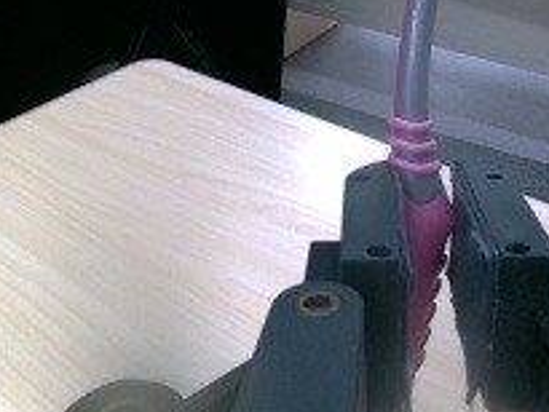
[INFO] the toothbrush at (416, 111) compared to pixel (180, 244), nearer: The toothbrush at (416, 111).
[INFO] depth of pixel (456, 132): 64.9 inches.
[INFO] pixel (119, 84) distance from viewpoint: 21.1 inches.
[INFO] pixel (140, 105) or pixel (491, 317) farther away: Pixel (140, 105).
